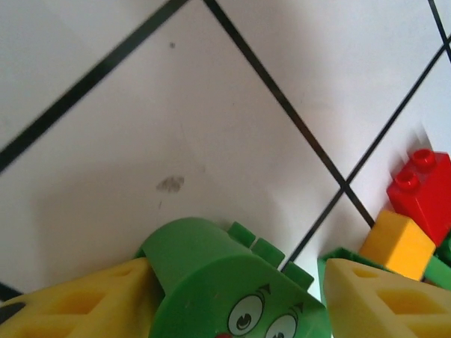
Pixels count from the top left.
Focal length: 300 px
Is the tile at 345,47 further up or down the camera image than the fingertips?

Up

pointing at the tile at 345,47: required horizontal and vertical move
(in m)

right: 0.043, up: 0.062

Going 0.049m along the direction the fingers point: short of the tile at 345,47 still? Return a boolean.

True

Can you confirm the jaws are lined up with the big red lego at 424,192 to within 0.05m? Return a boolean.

False

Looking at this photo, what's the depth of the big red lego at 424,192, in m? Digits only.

0.139

